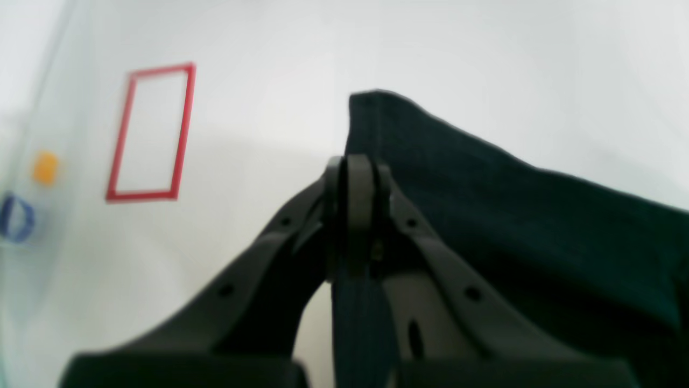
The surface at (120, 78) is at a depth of 12.8 in.
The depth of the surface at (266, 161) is 11.0 in.
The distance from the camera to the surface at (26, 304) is 10.9 in.
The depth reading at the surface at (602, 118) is 9.8 in.
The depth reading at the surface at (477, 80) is 11.0 in.
